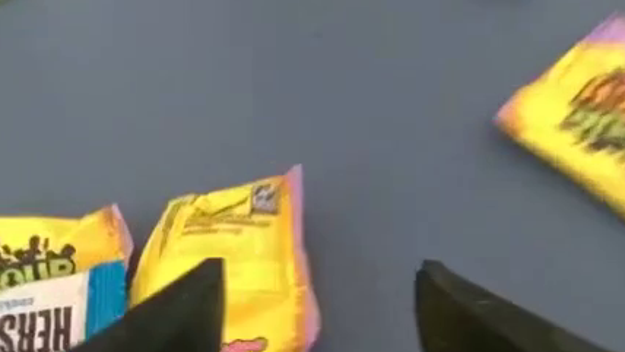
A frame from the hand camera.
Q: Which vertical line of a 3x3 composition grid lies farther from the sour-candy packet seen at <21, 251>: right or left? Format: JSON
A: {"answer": "right"}
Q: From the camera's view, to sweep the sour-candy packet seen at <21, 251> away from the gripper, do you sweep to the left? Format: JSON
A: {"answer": "yes"}
